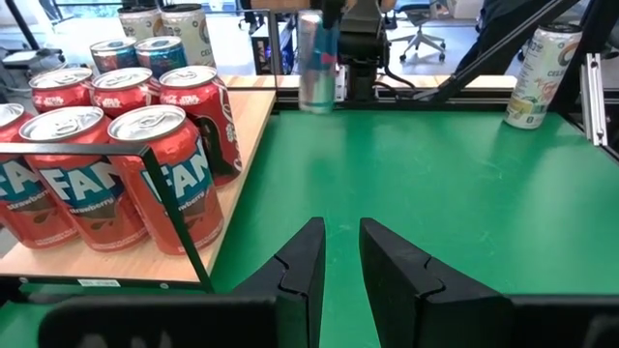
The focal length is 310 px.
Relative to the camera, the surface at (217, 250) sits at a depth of 11.6in.
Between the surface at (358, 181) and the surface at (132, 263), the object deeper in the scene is the surface at (358, 181).
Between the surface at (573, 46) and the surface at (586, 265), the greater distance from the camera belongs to the surface at (573, 46).
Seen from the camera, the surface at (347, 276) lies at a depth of 12.7in.
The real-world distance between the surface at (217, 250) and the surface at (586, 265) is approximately 15.1in.
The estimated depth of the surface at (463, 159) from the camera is 19.0in.
